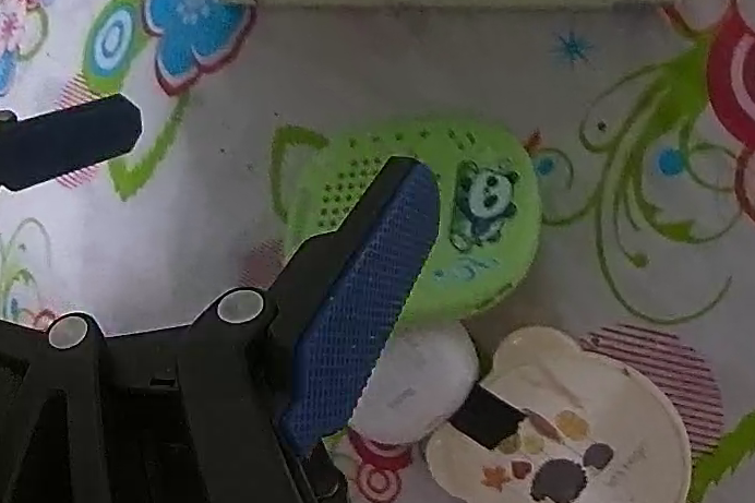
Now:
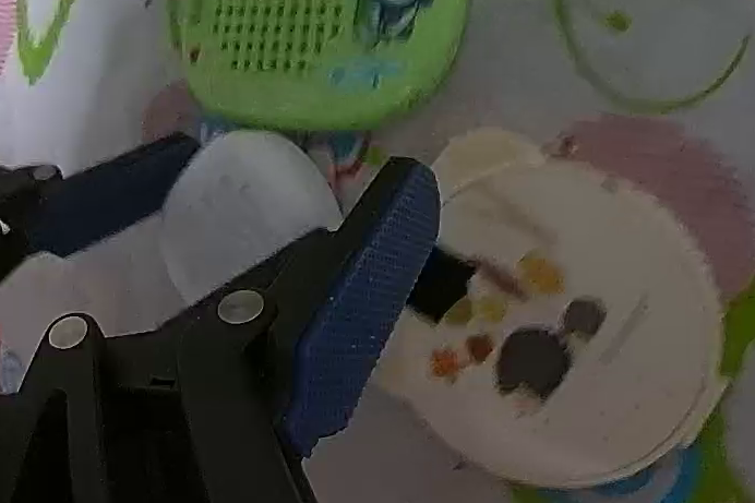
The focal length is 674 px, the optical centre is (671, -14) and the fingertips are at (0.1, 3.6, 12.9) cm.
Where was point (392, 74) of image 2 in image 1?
[484, 269]
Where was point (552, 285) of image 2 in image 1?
[578, 433]
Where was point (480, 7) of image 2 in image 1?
[543, 232]
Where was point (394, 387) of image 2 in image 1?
[453, 490]
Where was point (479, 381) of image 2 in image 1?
[518, 491]
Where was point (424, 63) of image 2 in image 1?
[506, 268]
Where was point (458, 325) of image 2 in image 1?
[507, 453]
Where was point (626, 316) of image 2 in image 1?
[627, 458]
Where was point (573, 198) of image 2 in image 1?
[598, 377]
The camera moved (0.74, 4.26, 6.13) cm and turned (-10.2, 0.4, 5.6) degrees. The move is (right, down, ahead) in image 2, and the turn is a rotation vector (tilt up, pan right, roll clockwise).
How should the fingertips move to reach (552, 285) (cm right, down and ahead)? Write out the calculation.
Match in image 1: (578, 433)
Lens distortion: large, but it has little effect on this depth
Corrected for the turn = (578, 433) rotated by (10.2, -0.4, -5.6) degrees = (617, 284)
Disparity in x = 617 - 552 = 65 px
Pixels from centre = 617 - 671 = -54 px
Depth = (focal length · move right - pixels from centre · move ahead) / disparity = (674 · 0.74 - (-54) · 6.13) / 65 = (498.76 - (-331.02)) / 65 = 829.78 / 65 = 12.8 cm
Right of the camera ≈ -2.5 cm
Down from the camera ≈ 6.2 cm
Offset = (right, down, depth) - fingertips = (-2.5, 6.2, 12.8) - (0.1, 3.6, 12.9) = (-2.6, 2.6, -0.1) cm
If I closed now, would that point be between the fingertips? no
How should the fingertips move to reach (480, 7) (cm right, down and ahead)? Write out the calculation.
Match in image 1: (543, 232)
Lens distortion: too large to triangulate
Depth by eye ≈ 15.8 cm
Right of the camera = (x - centre x) · depth / focal length = (480 - 671) · 15.8 / 674 = -4.5 cm
Down from the camera = (y - centre y) · depth / focal length = (7 - (-14)) · 15.8 / 674 = 0.5 cm
Offset = (right, down, depth) - fingertips = (-4.5, 0.5, 15.8) - (0.1, 3.6, 12.9) = (-4.6, -3.1, 2.9) cm
If I closed now, would that point be between the fingertips? no
